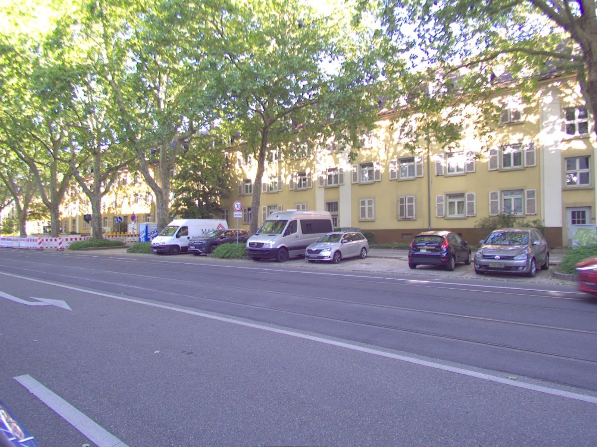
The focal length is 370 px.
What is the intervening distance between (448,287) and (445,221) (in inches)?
735

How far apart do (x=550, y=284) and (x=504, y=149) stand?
1657 centimetres

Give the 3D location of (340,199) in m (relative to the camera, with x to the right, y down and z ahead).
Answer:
(3.58, -1.97, 31.65)

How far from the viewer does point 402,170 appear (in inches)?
1136

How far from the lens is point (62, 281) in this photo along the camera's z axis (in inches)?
435

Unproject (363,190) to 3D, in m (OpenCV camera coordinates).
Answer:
(5.34, -2.59, 30.49)

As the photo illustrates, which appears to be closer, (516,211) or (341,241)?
(341,241)

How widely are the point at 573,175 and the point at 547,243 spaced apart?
17.5 metres

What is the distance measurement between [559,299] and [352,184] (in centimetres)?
2405

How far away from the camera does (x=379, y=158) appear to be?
2967cm

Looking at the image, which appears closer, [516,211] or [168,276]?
[168,276]

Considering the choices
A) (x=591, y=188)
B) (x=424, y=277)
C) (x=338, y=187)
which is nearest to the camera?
(x=424, y=277)

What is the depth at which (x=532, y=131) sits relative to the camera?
2349 centimetres

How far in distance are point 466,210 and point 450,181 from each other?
7.50ft

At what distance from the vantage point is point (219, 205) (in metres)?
40.5

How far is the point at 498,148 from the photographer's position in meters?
24.6

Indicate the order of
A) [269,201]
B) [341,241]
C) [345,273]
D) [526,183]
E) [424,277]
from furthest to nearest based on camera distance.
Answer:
[269,201] → [526,183] → [341,241] → [345,273] → [424,277]

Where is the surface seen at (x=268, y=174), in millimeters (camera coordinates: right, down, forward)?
(-2968, -4687, 36899)

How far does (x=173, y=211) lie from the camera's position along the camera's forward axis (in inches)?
1492

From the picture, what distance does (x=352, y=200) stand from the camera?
3114 cm

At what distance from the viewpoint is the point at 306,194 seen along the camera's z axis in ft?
112

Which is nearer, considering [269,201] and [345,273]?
[345,273]

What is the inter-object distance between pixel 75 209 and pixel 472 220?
206 ft
